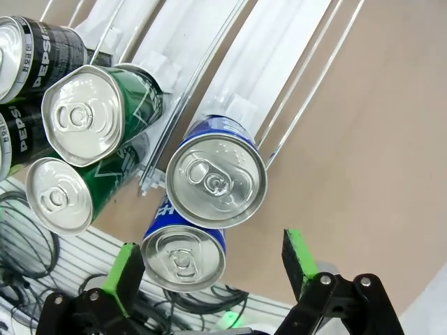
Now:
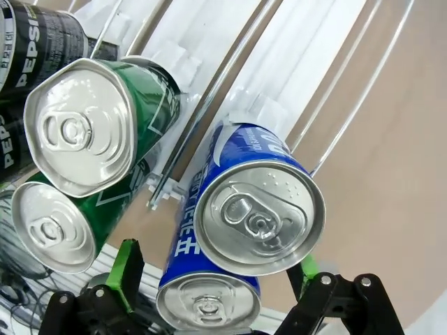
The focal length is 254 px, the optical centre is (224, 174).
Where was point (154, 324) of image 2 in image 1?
[150, 320]
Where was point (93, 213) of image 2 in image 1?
[92, 182]
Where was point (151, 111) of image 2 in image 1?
[135, 104]
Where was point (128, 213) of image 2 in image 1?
[121, 203]
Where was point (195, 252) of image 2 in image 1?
[170, 212]
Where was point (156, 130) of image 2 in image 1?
[140, 118]
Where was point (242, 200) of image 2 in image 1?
[200, 164]
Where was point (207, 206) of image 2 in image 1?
[175, 170]
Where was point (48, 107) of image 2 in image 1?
[60, 100]
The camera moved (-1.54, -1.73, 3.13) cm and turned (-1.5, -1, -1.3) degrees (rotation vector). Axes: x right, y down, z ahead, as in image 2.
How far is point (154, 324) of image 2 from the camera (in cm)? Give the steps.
Match in image 1: (150, 320)
Lens distortion: too large to triangulate
Depth ~ 50.7 cm
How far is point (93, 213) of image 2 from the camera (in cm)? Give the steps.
Match in image 1: (92, 182)
Lens distortion: too large to triangulate
Depth ~ 9.9 cm
